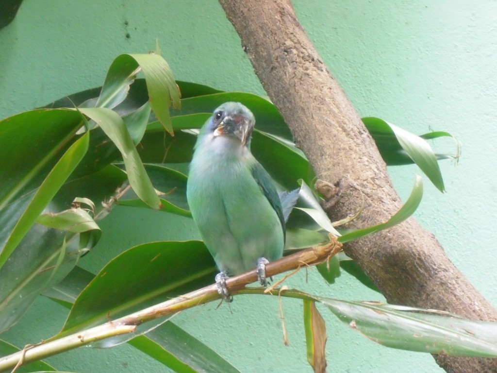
Estimate the distance that separates the green leaf located at (142, 281) and the bird located at (235, 197). (in millimetres) Answer in a sentence. -> That's roughly 76 mm.
